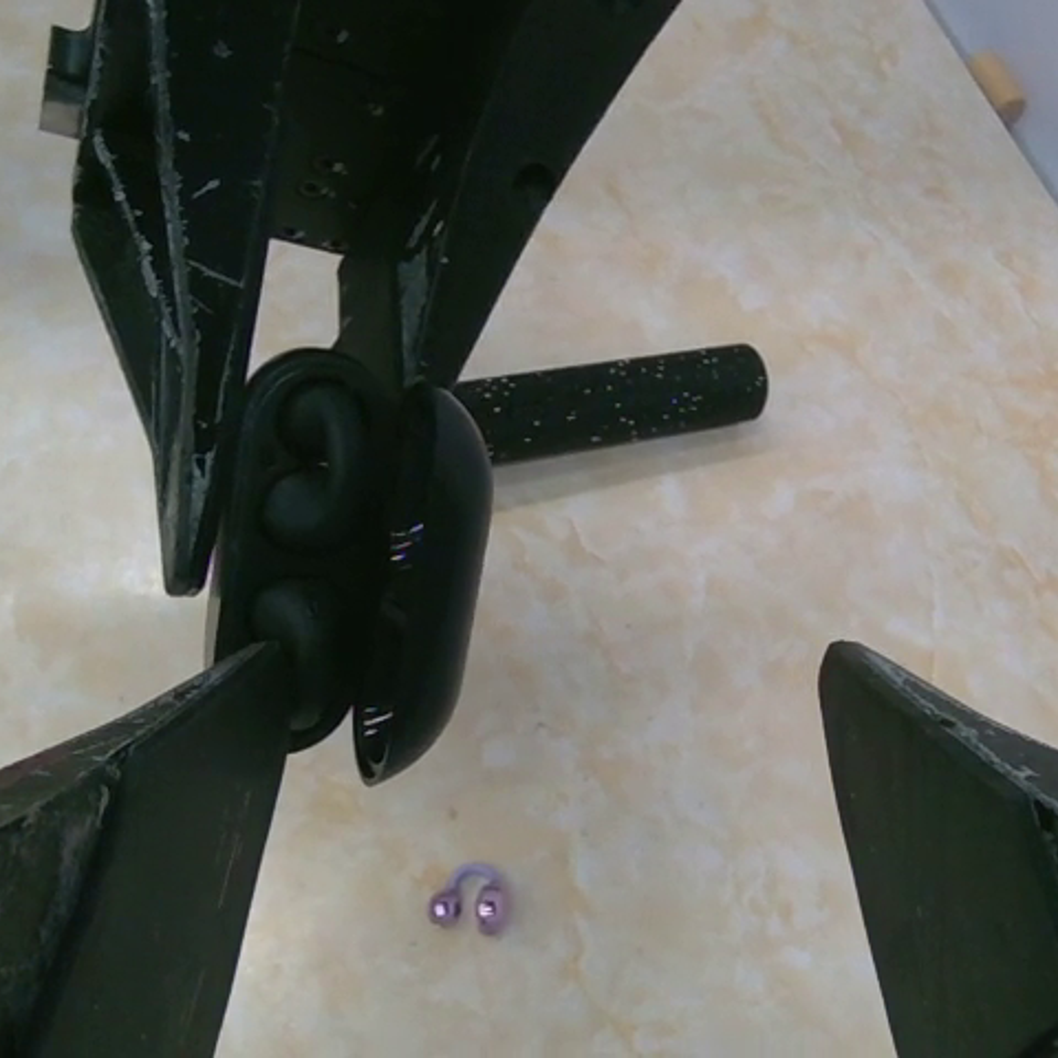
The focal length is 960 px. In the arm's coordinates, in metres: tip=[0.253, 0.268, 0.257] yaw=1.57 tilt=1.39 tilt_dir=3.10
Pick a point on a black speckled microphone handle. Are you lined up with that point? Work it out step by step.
Black speckled microphone handle: at (598, 406)
Going straight down, the gripper lands at: (410, 904)
Offset right in the picture ≈ 0.063 m
Offset up in the picture ≈ 0.213 m
Picture right, in the arm's axes = (cos(yaw), sin(yaw)) = (cos(1.57), sin(1.57)) = (0.001, 1.000)
Picture up, in the arm's axes = (-sin(yaw), cos(yaw)) = (-1.000, 0.001)
Move = offset right * picture right + offset up * picture up = 0.063 * (0.001, 1.000) + 0.213 * (-1.000, 0.001) = (-0.213, 0.063) m
New position = tip + move = (0.253, 0.268) + (-0.213, 0.063) = (0.040, 0.331) m
Length of the move = sqrt((-0.213)^2 + 0.063^2) = 0.222 m
Lined up (within 0.02 m)? 0.222 >= 0.02, so no
